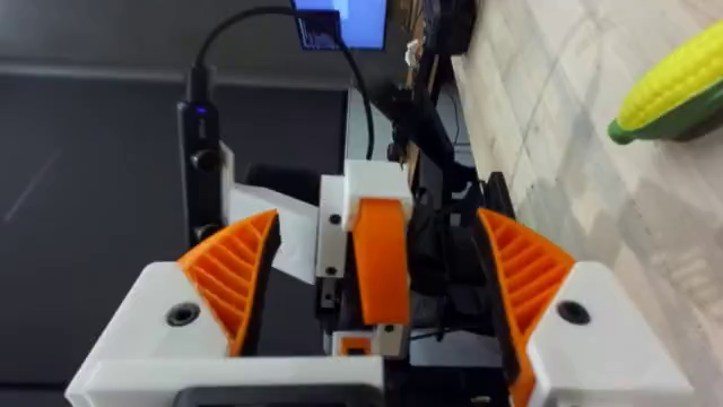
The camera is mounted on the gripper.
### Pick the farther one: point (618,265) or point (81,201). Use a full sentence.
Looking at point (618,265) and point (81,201), the one further back is point (81,201).

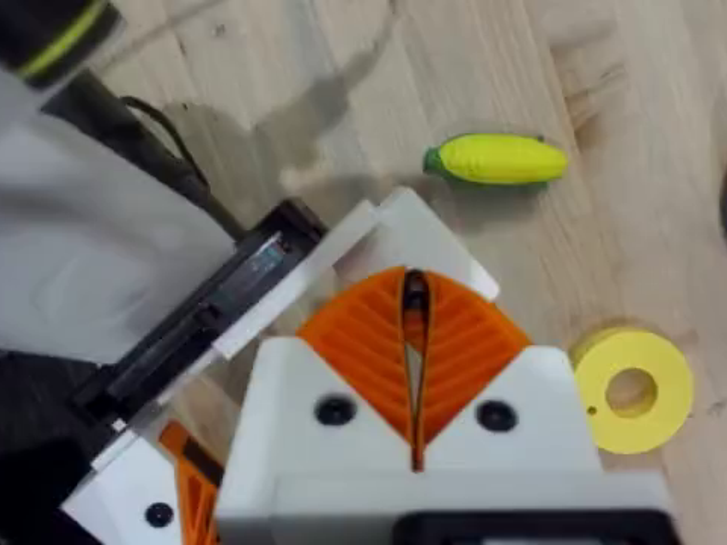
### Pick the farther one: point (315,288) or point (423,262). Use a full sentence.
Looking at point (315,288) and point (423,262), the one further back is point (315,288).

